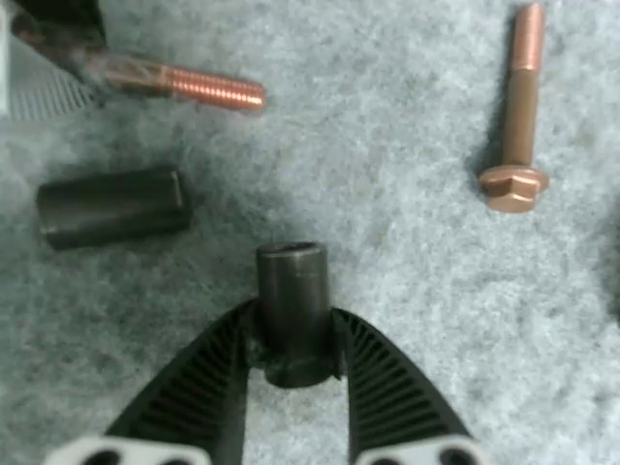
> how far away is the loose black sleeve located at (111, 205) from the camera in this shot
4.4 in
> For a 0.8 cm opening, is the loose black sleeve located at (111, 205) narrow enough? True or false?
false
